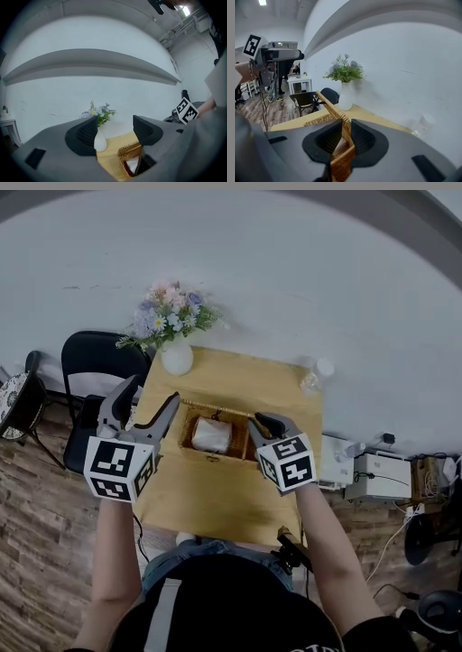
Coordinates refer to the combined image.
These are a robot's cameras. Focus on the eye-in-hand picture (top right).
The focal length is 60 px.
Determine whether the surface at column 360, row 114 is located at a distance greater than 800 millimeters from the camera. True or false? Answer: false
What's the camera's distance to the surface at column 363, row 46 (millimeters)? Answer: 380 millimeters
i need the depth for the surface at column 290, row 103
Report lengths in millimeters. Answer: 1589 millimeters
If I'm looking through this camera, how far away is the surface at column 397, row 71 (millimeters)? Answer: 273 millimeters
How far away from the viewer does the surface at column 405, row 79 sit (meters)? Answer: 0.252 meters
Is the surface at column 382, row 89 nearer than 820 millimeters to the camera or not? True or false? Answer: true
